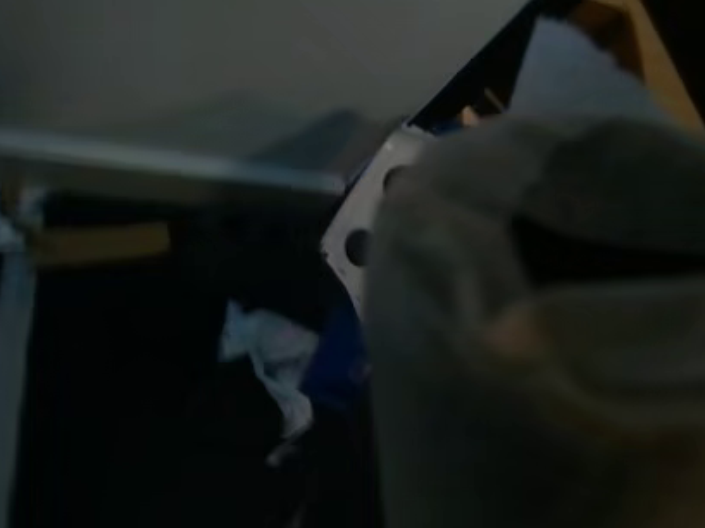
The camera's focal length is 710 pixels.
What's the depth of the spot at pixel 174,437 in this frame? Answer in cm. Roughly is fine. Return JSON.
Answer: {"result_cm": 67}
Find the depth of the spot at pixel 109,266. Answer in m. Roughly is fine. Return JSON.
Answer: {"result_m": 0.69}
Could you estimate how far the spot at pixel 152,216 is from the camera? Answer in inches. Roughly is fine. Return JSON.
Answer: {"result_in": 28}
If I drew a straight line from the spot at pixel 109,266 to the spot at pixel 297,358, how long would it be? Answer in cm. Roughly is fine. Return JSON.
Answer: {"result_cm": 20}
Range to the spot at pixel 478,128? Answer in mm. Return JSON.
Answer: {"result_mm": 98}
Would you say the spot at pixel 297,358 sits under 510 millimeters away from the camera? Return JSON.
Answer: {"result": false}
